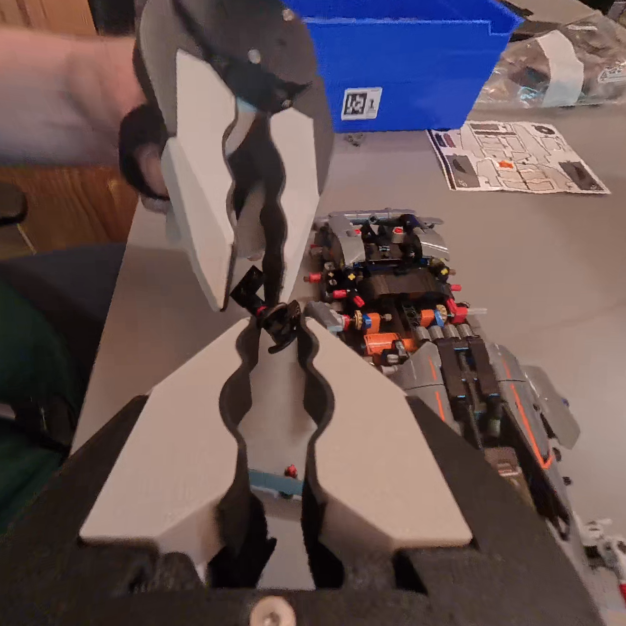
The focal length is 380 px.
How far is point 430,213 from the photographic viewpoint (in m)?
0.385

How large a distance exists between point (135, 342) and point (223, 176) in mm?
151

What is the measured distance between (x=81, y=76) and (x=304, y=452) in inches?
9.65

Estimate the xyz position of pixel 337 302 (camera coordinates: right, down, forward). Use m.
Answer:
(0.015, -0.005, 0.273)

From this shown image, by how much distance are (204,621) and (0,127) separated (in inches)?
12.66

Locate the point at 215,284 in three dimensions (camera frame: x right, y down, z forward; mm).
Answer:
(-38, -10, 145)

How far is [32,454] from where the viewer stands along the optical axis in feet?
0.603

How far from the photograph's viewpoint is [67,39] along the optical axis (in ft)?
0.776

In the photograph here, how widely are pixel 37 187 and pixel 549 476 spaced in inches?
28.53

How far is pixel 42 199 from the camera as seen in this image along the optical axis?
59.8 centimetres

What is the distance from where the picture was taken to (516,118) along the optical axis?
0.533 m

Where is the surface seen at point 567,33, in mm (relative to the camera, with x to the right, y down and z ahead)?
(310, -341, 558)

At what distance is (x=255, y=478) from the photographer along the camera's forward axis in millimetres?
185

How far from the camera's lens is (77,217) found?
0.631 meters

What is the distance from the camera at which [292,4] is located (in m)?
0.537

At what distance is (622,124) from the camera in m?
0.545
